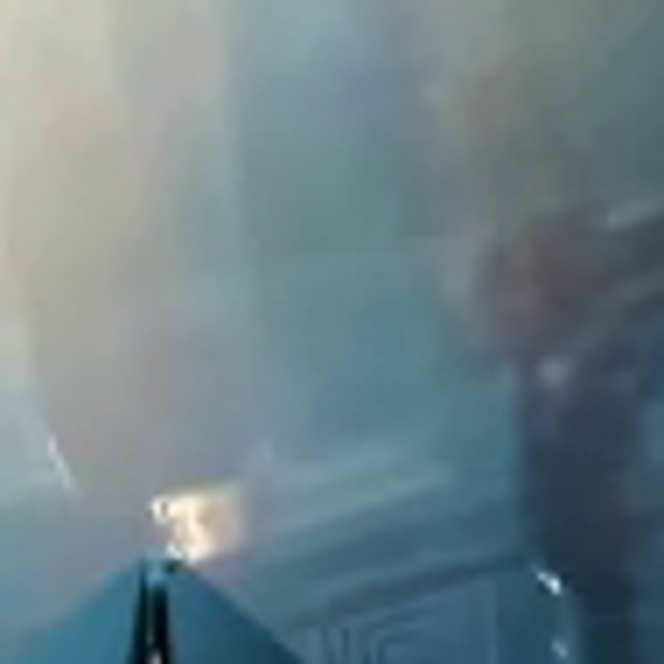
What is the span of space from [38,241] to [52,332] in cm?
1.7

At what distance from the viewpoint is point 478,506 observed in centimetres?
35.7

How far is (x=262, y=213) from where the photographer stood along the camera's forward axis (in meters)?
0.322

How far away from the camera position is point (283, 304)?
327 millimetres

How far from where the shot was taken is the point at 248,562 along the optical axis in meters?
0.332

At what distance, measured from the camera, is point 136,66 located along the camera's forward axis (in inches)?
12.02

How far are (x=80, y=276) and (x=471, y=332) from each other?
8.7 cm

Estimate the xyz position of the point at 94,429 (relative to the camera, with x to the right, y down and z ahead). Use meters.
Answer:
(-0.044, 0.018, 0.311)

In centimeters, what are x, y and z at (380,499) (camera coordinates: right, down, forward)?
(1.0, 3.4, 34.5)

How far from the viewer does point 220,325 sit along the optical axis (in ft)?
1.055

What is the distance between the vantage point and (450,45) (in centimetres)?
33.9

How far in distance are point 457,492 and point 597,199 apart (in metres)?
0.068

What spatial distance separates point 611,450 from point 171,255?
4.48 inches

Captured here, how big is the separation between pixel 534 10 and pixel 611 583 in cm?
12.5

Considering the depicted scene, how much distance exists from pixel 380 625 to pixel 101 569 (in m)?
0.065

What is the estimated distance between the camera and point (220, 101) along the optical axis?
0.315 metres

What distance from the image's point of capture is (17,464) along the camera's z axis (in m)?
0.304

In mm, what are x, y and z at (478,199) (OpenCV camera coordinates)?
(29, -27, 346)
